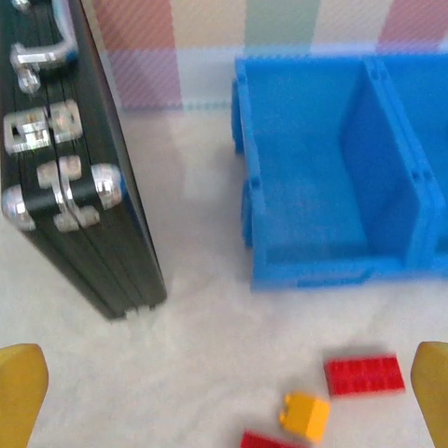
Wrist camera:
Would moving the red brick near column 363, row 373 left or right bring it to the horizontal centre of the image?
left
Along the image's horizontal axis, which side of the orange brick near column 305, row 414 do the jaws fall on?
left
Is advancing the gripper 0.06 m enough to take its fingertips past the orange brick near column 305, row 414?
no
